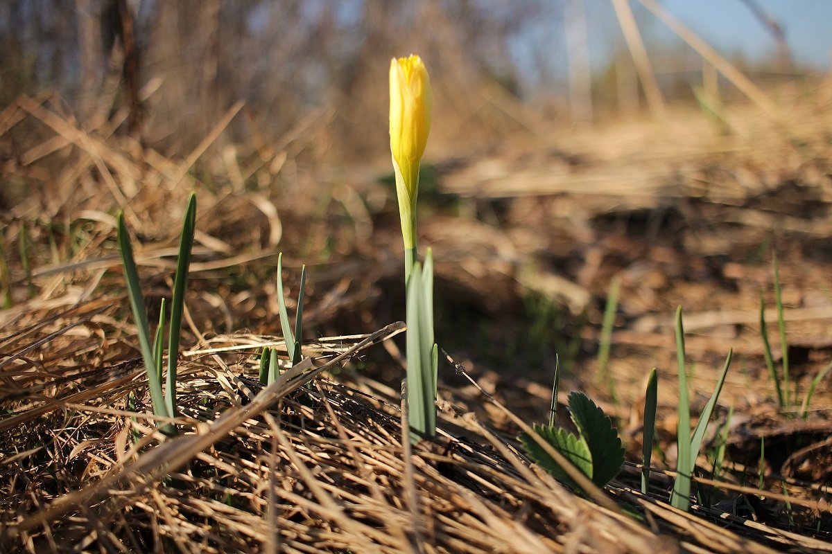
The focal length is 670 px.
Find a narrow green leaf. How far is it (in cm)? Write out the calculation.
Position in the image: (179, 300)
Opposite edges: (168, 412), (191, 192)
Span in the image = sqrt((191 - 168)^2 + (412 - 192)^2) = 221 px
Actual span ≈ 10.2 cm
Depth = focal length * actual span / span in the image = 670 * 10.2 / 221 = 30.9 cm
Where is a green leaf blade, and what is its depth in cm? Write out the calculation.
Position in the image: (140, 317)
Opposite edges: (118, 215), (161, 415)
Span in the image = sqrt((161 - 118)^2 + (415 - 215)^2) = 205 px
Actual span ≈ 9.3 cm
Depth = focal length * actual span / span in the image = 670 * 9.3 / 205 = 30.4 cm
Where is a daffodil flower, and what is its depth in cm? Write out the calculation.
Position in the image: (408, 138)
Opposite edges: (407, 273), (412, 55)
Span in the image = sqrt((412 - 407)^2 + (273 - 55)^2) = 218 px
Actual span ≈ 9.7 cm
Depth = focal length * actual span / span in the image = 670 * 9.7 / 218 = 29.8 cm
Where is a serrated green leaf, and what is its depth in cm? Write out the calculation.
Position in the image: (598, 438)
Opposite edges: (579, 392), (612, 478)
Span in the image = sqrt((612 - 579)^2 + (478 - 392)^2) = 92 px
Actual span ≈ 4.4 cm
Depth = focal length * actual span / span in the image = 670 * 4.4 / 92 = 32.0 cm
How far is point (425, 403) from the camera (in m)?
0.303
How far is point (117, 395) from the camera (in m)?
0.371
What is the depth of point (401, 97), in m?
0.292
